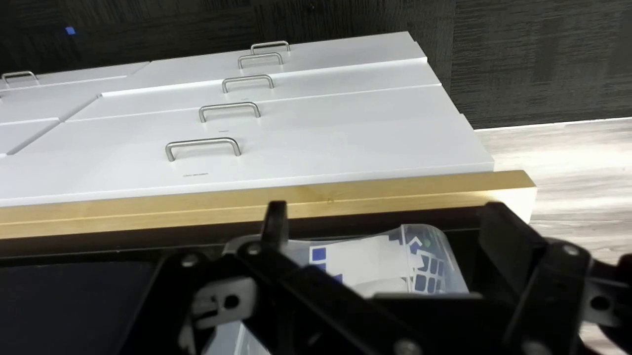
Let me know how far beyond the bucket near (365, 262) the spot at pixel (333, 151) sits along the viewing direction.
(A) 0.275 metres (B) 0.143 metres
(B)
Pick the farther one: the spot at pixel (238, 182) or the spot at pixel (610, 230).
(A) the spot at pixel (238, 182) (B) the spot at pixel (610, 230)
(B)
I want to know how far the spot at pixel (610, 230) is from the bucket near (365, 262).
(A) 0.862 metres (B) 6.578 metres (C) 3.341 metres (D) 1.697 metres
(D)
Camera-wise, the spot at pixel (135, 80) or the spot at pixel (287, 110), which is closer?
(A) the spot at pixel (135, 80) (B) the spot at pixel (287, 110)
(B)
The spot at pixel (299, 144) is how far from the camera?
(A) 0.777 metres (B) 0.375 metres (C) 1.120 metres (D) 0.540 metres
(D)
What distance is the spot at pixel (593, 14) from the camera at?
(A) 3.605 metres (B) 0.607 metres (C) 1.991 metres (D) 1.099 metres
(D)
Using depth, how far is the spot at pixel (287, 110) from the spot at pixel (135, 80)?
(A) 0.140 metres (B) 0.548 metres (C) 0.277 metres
(B)
